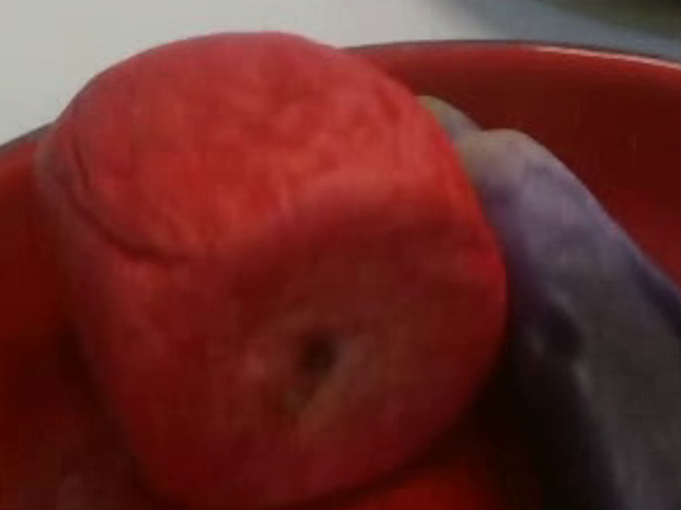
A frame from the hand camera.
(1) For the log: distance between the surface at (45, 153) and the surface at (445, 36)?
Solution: about 14.1 cm
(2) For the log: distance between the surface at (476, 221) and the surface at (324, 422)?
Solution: about 4.0 cm
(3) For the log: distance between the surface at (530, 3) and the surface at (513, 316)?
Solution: about 14.6 cm
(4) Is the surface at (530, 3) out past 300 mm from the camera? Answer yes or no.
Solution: yes
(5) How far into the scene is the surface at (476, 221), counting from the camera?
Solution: about 22.0 cm
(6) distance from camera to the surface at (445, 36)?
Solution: about 34.7 cm
